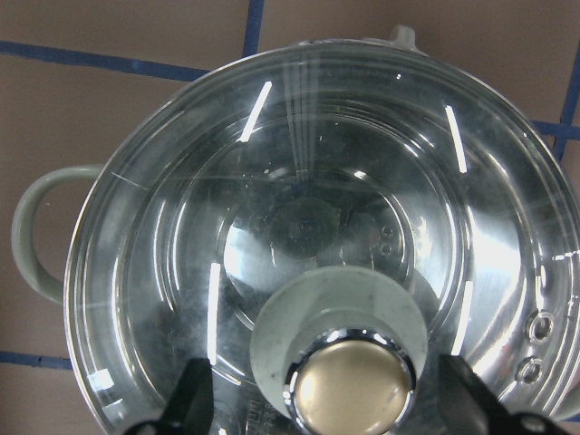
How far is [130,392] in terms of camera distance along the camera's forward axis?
7.64 inches

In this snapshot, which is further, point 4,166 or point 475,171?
point 4,166

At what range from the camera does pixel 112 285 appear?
0.621ft

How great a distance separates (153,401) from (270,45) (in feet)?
0.777

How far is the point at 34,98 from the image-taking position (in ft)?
0.983

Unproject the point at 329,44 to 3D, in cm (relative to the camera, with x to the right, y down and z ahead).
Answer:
(1.4, -6.9, 17.0)

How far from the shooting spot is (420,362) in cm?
16.3

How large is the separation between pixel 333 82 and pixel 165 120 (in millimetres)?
73

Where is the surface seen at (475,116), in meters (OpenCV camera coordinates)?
(0.078, -0.042, 0.180)

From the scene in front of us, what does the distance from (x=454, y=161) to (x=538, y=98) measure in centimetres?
16.8

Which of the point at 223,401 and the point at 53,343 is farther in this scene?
the point at 53,343

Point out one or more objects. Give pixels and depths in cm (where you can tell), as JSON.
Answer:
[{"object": "lid", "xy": [299, 199]}, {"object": "knob", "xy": [350, 380], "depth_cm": 13.5}]

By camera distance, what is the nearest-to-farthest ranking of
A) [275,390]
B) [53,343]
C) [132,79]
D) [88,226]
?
[275,390], [88,226], [132,79], [53,343]

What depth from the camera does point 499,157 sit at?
18.6 centimetres

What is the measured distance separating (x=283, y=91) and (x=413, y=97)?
5.7 cm

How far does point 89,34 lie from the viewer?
0.292 metres

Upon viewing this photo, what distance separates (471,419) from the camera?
0.389ft

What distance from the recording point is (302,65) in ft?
0.576
